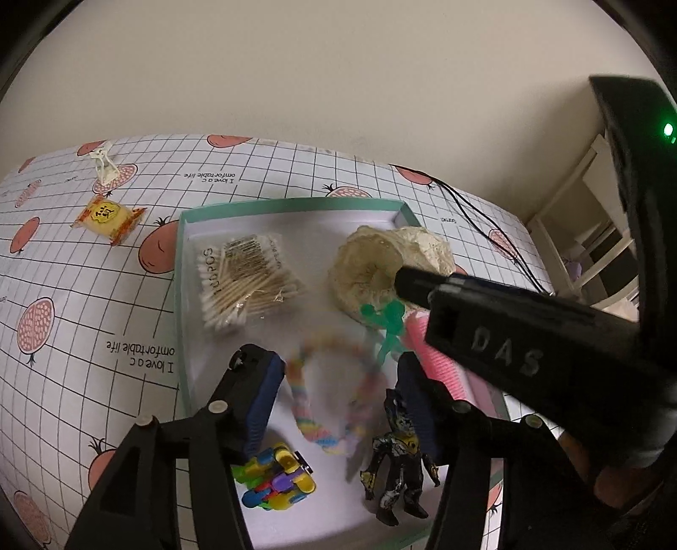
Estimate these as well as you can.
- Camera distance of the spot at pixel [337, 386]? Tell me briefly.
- The spot at pixel [337, 386] lies at roughly 18.2 centimetres from the camera.
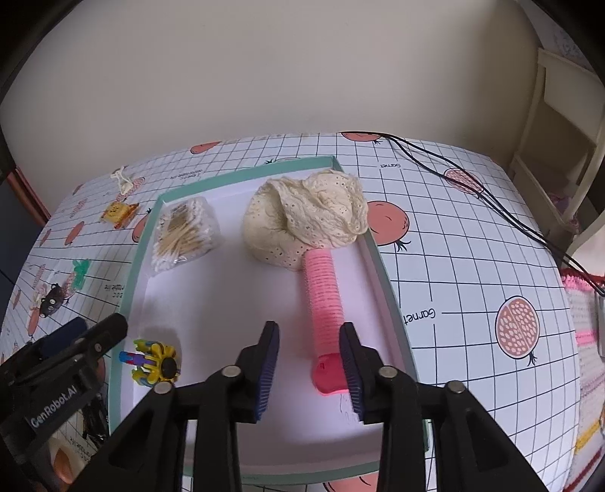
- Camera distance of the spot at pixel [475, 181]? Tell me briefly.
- The spot at pixel [475, 181] lies at roughly 25.2 centimetres from the camera.
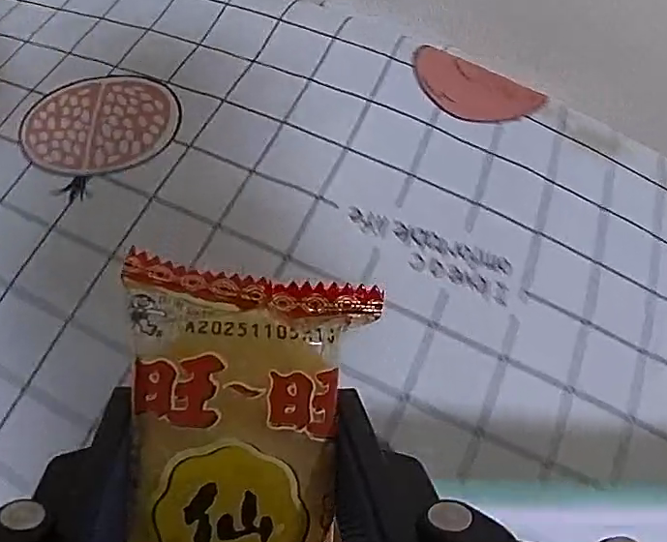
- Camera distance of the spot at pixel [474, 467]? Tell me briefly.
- The spot at pixel [474, 467] lies at roughly 18.5 centimetres from the camera.
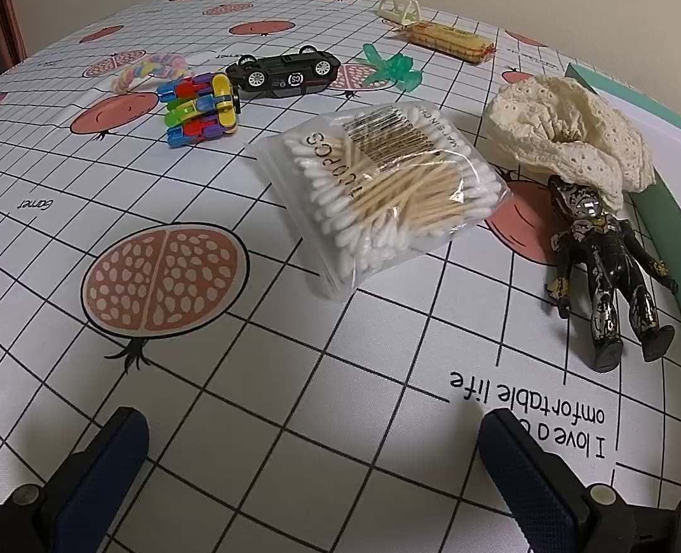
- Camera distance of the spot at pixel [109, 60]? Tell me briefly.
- The spot at pixel [109, 60] lies at roughly 32.7 centimetres from the camera.
